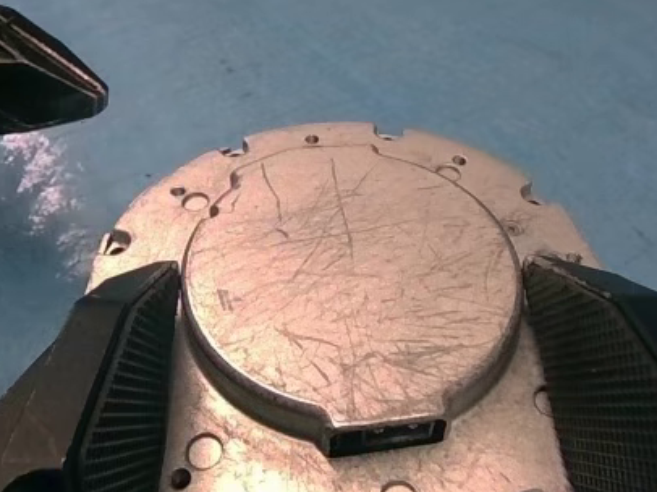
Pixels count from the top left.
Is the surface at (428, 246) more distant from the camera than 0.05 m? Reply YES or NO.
YES
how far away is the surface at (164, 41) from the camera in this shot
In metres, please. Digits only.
0.261
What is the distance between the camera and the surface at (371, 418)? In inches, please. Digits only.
3.3
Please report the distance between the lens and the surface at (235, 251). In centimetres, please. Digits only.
10.6
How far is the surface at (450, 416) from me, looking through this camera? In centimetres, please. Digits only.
8.8
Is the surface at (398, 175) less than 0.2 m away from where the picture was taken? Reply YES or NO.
YES
